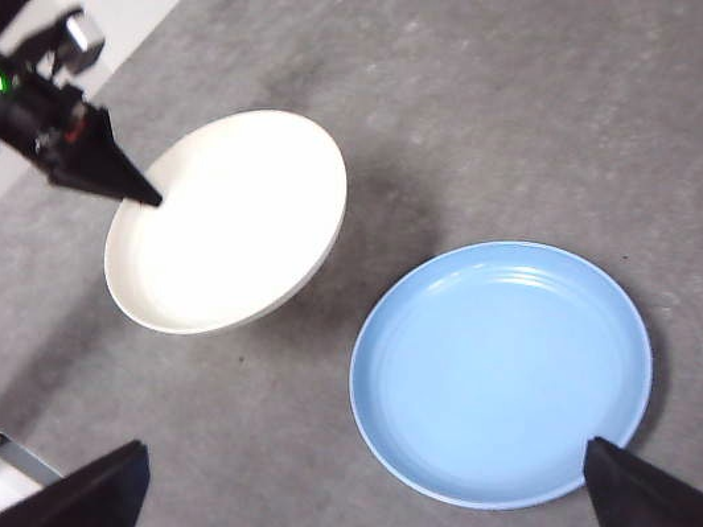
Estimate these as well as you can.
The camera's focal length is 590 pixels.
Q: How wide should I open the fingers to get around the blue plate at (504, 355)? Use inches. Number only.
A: 7.7
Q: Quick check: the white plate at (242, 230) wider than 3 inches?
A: yes
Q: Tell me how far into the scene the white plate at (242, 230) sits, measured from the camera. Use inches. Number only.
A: 17.9
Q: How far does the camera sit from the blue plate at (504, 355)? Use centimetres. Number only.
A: 42.2
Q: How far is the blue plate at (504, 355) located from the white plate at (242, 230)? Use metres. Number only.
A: 0.216
